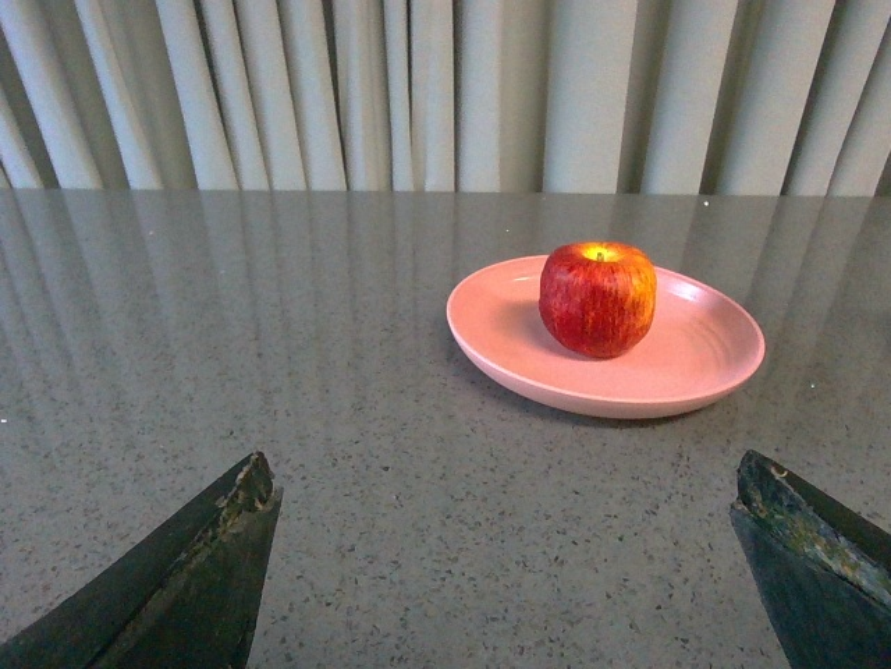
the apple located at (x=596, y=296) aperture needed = 7 centimetres
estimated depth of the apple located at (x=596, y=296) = 31 centimetres
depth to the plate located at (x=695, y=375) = 33 centimetres
